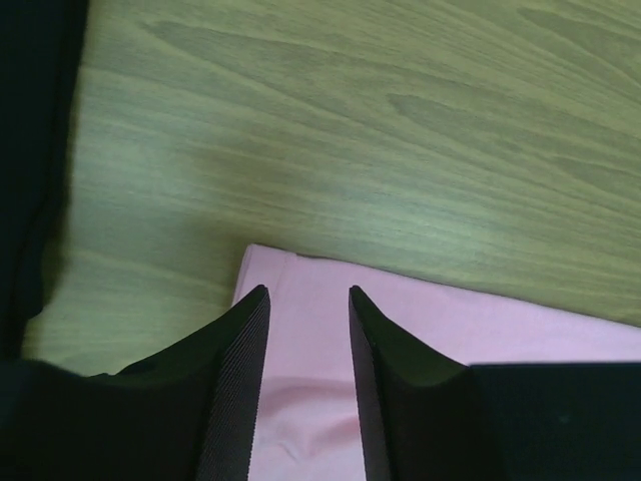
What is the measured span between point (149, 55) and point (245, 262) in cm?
10.7

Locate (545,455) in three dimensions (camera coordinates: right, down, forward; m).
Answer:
(0.017, 0.016, 0.029)

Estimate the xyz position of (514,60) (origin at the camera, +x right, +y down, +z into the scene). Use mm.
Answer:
(109, -105, 221)

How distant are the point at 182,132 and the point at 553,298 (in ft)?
0.807

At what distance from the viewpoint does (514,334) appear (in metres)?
0.253

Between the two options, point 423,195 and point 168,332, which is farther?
point 423,195

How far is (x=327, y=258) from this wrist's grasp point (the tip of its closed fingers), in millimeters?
66

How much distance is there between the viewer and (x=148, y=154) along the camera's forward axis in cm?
18.5

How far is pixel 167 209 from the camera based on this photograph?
0.191 m

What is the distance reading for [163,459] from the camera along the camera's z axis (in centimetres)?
5.9

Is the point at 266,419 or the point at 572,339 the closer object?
the point at 266,419

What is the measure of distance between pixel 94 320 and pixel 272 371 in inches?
3.74

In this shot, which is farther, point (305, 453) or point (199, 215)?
point (305, 453)

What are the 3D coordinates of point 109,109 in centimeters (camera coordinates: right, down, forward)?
(-9.8, -6.2, 17.7)

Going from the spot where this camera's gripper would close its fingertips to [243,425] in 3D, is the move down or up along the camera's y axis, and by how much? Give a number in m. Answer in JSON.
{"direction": "down", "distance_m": 0.031}

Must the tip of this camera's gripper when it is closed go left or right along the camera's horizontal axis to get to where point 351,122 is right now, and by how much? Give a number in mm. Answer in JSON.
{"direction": "right", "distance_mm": 20}

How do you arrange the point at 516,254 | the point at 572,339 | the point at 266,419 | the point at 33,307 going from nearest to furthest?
the point at 33,307 < the point at 266,419 < the point at 516,254 < the point at 572,339

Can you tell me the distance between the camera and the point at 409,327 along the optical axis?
0.767 ft

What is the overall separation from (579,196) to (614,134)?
0.045m

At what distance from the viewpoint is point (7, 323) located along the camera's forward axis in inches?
6.46

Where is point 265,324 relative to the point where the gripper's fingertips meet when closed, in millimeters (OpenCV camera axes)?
(-14, 11, -13)

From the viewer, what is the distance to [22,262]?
0.161m

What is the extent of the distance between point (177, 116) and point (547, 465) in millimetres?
194

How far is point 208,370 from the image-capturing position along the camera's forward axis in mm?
74

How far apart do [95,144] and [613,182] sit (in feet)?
0.991

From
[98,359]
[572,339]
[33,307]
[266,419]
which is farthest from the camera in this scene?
[572,339]

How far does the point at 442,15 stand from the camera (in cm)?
20.6
